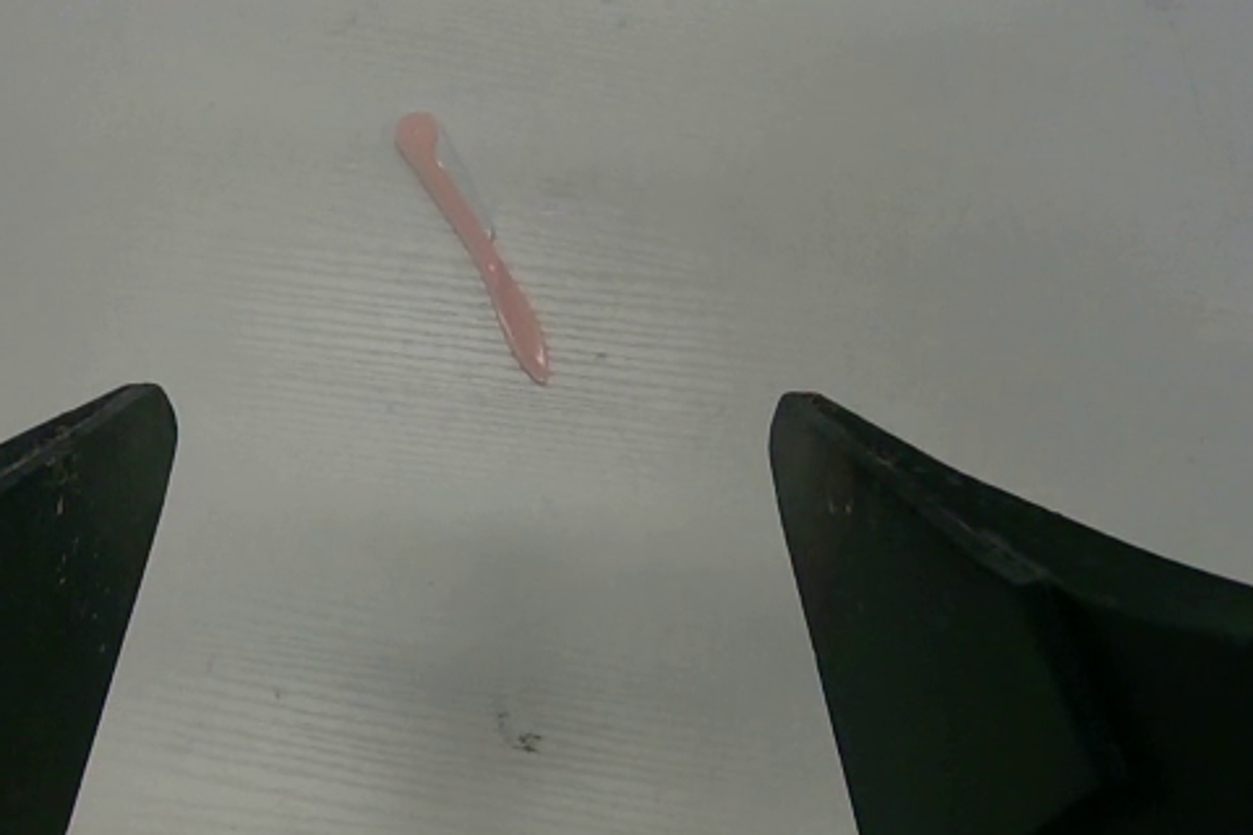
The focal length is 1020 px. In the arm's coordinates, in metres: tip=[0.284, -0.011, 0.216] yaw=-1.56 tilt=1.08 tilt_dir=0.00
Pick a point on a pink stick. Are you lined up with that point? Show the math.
Pink stick: at (473, 246)
Spot straight below the gripper: (478, 459)
Offset right in the image ≈ -0.002 m
Offset up in the image ≈ 0.074 m
Image right, in the arm's axes = (cos(yaw), sin(yaw)) = (cos(-1.56), sin(-1.56)) = (0.011, -1.000)
Image up, in the arm's axes = (-sin(yaw), cos(yaw)) = (1.000, 0.011)
Move = offset right × image right + offset up × image up = -0.002 × (0.011, -1.000) + 0.074 × (1.000, 0.011) = (0.074, 0.003) m
Target = tip + move = (0.284, -0.011) + (0.074, 0.003) = (0.358, -0.008) m
Length of the move = √(0.074² + 0.003²) = 0.074 m
Lined up (within 0.02 m)? 0.074 ≥ 0.02, so no
